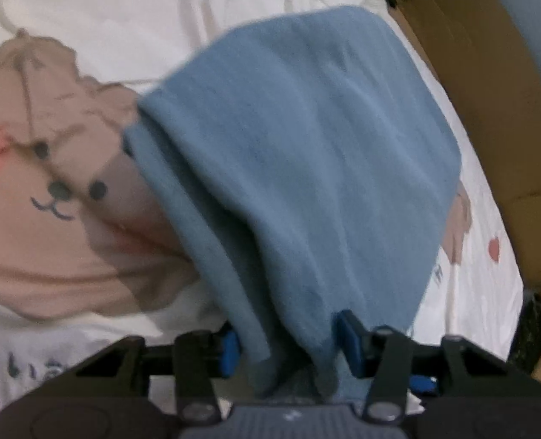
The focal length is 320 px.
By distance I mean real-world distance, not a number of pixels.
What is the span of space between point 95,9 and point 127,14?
2.8 centimetres

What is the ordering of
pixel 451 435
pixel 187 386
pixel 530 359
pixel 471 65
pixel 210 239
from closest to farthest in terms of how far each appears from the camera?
pixel 451 435
pixel 187 386
pixel 210 239
pixel 530 359
pixel 471 65

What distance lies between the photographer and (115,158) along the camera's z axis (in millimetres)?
164

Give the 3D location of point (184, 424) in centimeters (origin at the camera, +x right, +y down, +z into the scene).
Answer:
(-1.9, 4.3, 5.5)

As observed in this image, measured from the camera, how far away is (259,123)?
0.417ft

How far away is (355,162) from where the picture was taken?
179 mm

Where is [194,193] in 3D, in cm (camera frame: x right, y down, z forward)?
(-2.8, -1.0, 11.4)

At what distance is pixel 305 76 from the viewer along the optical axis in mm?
159

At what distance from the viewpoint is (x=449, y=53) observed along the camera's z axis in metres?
0.527

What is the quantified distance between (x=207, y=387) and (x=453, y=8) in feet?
2.474

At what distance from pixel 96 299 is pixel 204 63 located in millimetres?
131

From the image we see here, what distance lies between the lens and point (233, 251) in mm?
124

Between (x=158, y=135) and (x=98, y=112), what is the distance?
0.095 metres

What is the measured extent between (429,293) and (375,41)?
0.285 m

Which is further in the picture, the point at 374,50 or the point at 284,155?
the point at 374,50

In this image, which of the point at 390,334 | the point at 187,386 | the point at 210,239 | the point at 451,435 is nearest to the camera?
the point at 451,435

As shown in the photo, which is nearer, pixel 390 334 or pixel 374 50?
pixel 390 334

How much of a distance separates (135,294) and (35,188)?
0.084 meters

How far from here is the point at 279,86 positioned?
13.9 cm

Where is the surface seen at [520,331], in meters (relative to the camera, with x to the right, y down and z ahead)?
(0.533, 0.230, 0.478)

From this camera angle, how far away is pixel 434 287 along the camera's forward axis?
1.132ft

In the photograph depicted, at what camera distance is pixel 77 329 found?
139mm

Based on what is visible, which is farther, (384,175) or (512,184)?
(512,184)
